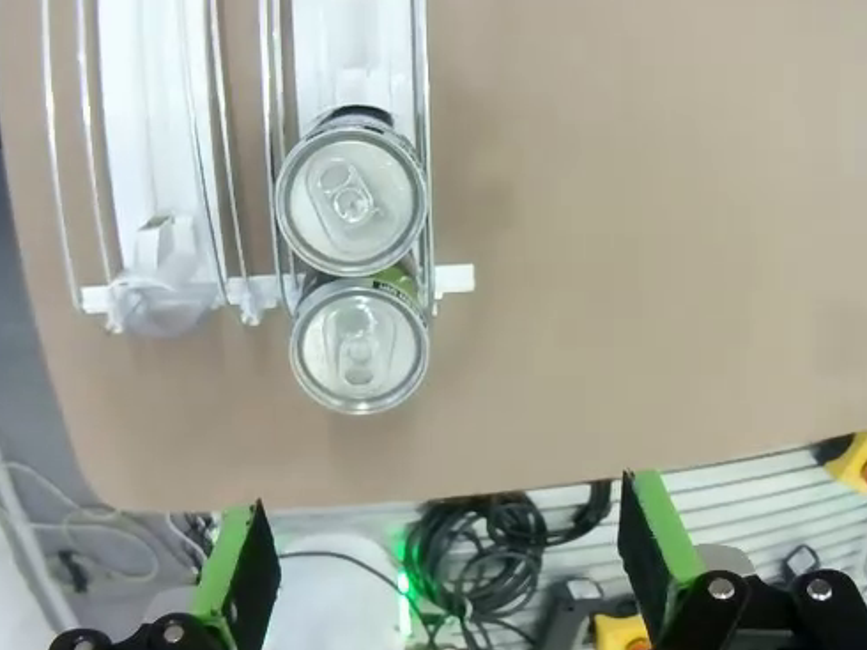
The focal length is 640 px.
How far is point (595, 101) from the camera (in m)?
0.359
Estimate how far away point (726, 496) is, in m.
0.647
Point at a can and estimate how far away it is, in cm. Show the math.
Pixel: (351, 192)
Opposite edges: (297, 253), (407, 143)
Size in pixels = √((407 − 297)² + (253 − 143)²) = 156 px
Actual size ≈ 5.6 cm
Distance = focal length × actual size / size in pixels = 640 × 5.6 / 156 = 23.0 cm
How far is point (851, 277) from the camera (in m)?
0.412
